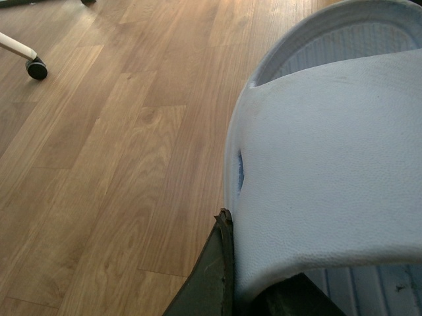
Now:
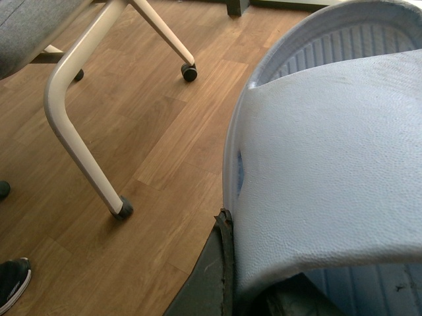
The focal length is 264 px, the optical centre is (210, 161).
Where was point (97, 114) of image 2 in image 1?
out of view
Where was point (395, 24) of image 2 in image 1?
moved
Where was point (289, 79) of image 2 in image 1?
moved
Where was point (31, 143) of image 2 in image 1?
out of view
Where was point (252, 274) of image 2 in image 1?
on the gripper
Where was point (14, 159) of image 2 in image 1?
out of view
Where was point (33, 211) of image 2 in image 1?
out of view
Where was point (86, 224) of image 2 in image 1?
out of view
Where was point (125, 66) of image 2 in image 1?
out of view
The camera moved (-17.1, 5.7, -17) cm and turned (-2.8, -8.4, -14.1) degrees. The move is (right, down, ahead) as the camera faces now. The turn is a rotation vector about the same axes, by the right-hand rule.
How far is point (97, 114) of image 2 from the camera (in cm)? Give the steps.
Match in image 1: out of view, so can't triangulate
Estimated depth ≈ 86.7 cm
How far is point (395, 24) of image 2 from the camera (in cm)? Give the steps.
Match in image 1: it moved, so can't triangulate
Estimated depth ≈ 11.6 cm
